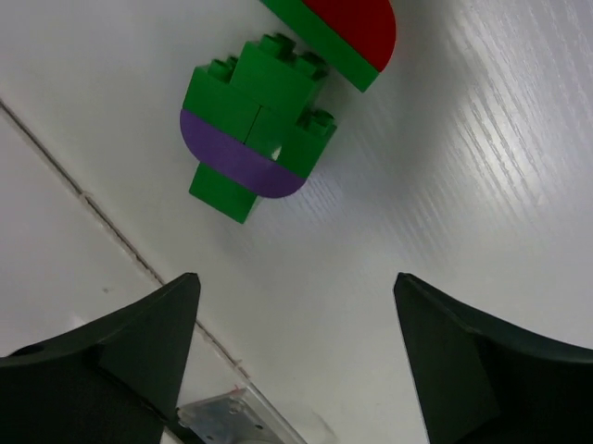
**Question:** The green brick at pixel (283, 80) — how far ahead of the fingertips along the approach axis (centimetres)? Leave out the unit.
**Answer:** 5.5

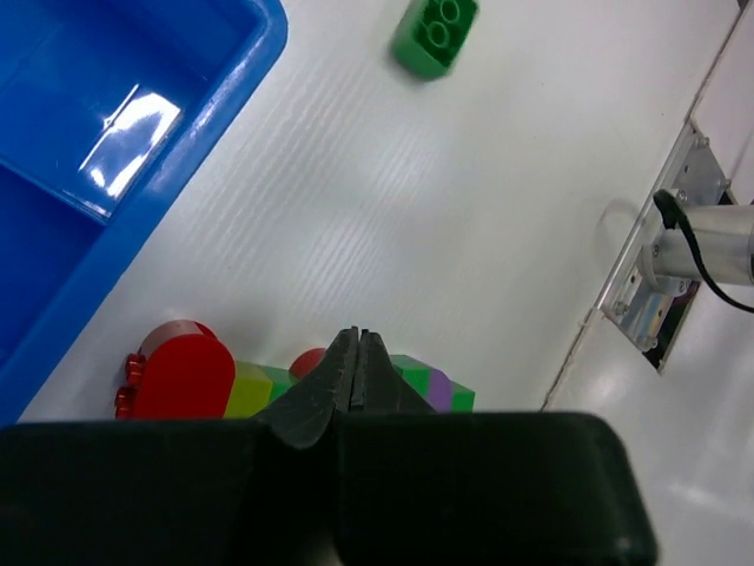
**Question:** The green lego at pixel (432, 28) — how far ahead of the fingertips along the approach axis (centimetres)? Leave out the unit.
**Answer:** 18.8

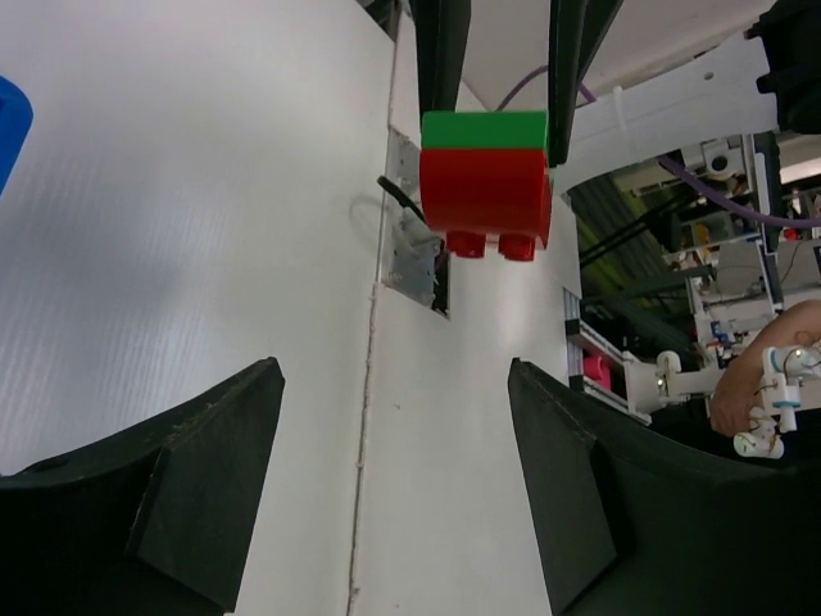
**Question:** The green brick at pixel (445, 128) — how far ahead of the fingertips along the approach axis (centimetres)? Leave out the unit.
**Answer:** 3.4

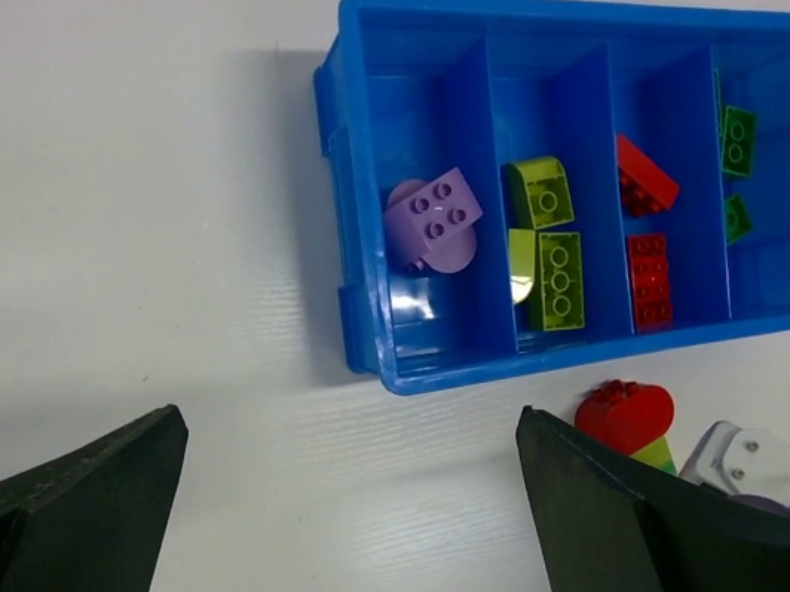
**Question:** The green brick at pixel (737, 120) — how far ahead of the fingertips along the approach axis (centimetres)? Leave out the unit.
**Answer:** 31.9

